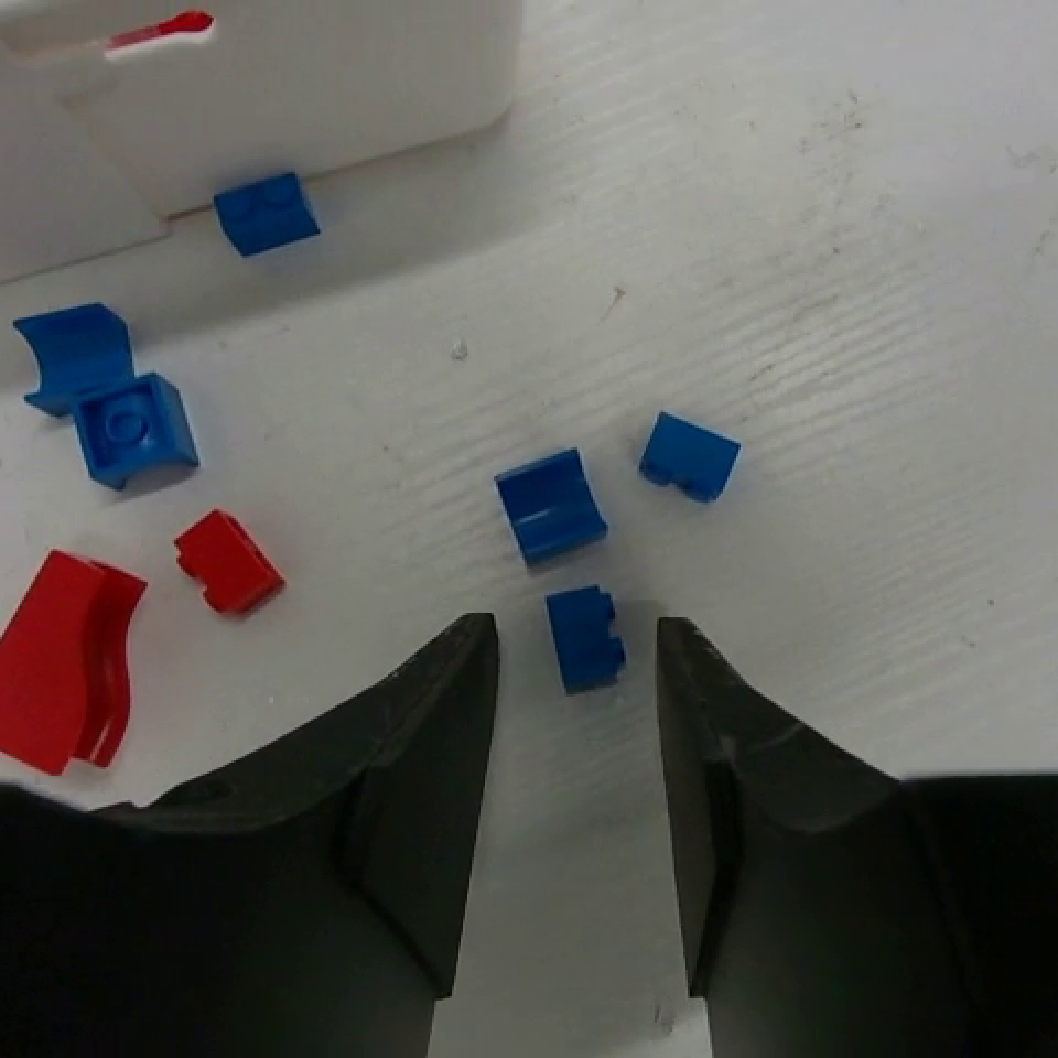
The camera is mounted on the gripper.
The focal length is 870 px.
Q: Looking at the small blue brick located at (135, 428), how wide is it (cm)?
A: 1.7 cm.
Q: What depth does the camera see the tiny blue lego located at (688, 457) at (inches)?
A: 6.1 in.
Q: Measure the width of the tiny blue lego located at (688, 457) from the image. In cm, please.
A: 1.5 cm.
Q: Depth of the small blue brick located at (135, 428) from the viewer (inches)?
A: 6.0 in.
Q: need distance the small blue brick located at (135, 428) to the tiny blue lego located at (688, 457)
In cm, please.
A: 9.9 cm.
